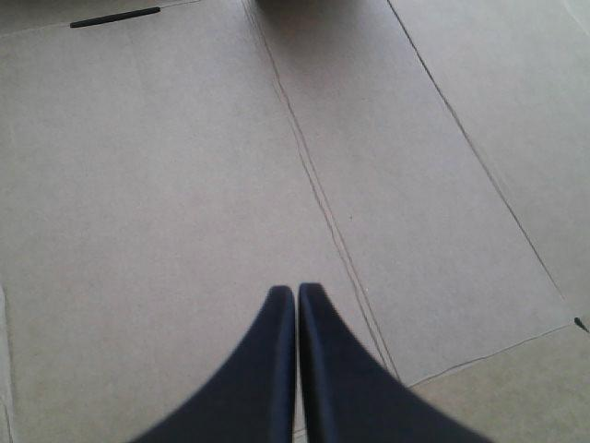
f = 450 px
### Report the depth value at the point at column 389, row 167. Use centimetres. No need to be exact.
36

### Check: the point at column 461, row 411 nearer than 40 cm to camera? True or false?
True

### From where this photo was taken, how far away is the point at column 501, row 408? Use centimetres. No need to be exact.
28

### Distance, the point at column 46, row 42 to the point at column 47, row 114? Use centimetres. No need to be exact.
8

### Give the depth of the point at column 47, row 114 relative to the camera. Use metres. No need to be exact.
0.36

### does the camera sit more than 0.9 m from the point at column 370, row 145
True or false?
False

